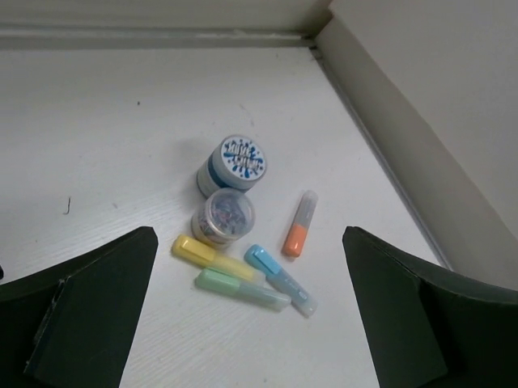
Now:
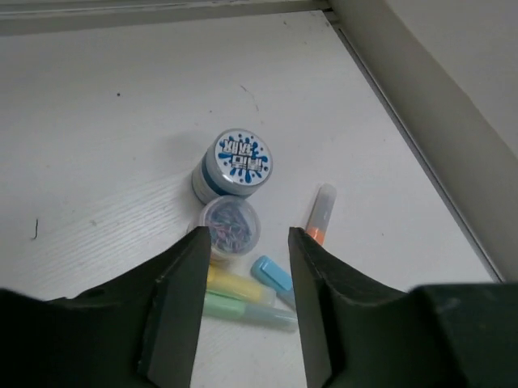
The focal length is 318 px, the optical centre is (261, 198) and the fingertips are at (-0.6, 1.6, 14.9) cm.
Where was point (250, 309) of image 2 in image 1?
[244, 287]
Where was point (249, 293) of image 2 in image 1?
[243, 273]
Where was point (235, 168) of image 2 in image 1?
[236, 166]
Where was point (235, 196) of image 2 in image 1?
[235, 189]
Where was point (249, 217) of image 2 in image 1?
[246, 209]
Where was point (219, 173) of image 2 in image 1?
[224, 168]
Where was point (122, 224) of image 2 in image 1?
[139, 208]
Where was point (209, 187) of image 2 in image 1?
[213, 181]
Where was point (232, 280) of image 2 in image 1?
[229, 261]
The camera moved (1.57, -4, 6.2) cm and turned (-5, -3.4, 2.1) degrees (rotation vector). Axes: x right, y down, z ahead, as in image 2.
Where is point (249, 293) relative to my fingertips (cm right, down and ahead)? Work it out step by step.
Match in image 1: (243, 273)
Lens distortion: small
With the camera's turn undone = (243, 273) rotated by (5, 3.4, -2.1) degrees = (264, 244)
Shift in y = 244 - 293 = -49 px
Pixels from centre = 244 - 198 = 46 px
Depth = (focal length * move down - pixels from centre * move ahead) / shift = (318 * (-4) - 46 * 6.2) / (-49) = (-1272 - 285.2) / (-49) = -1557.2 / (-49) = 31.8 cm
Right of the camera = (x - centre x) * depth / focal length = (249 - 261) * 31.8 / 318 = -1.2 cm
Down from the camera = (y - centre y) * depth / focal length = (293 - 198) * 31.8 / 318 = 9.5 cm
From the fingertips = (right, down, depth) - fingertips = (-1.2, 9.5, 31.8) - (-0.6, 1.6, 14.9) = (-0.6, 7.9, 16.9) cm
Between the fingers? no
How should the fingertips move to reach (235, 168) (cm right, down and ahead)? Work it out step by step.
Match in image 1: (236, 166)
Lens distortion: small
With the camera's turn undone = (236, 166) rotated by (5, 3.4, -2.1) degrees = (253, 138)
Shift in y = 138 - 168 = -30 px
Pixels from centre = 138 - 198 = -60 px
Depth = (focal length * move down - pixels from centre * move ahead) / shift = (318 * (-4) - (-60) * 6.2) / (-30) = (-1272 - (-372)) / (-30) = -900 / (-30) = 30.0 cm
Right of the camera = (x - centre x) * depth / focal length = (235 - 261) * 30.0 / 318 = -2.5 cm
Down from the camera = (y - centre y) * depth / focal length = (168 - 198) * 30.0 / 318 = -2.8 cm
From the fingertips = (right, down, depth) - fingertips = (-2.5, -2.8, 30.0) - (-0.6, 1.6, 14.9) = (-1.9, -4.4, 15.1) cm
Between the fingers? no
